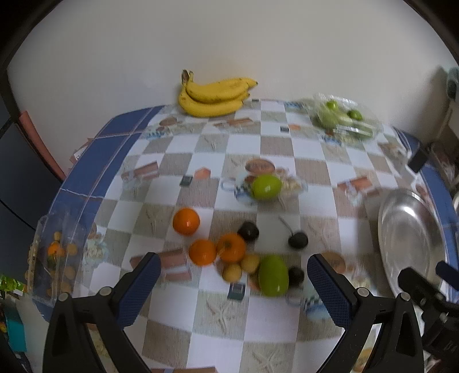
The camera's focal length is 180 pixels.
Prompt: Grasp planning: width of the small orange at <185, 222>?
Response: approximately 3.7 cm

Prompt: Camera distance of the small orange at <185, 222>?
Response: approximately 22.6 cm

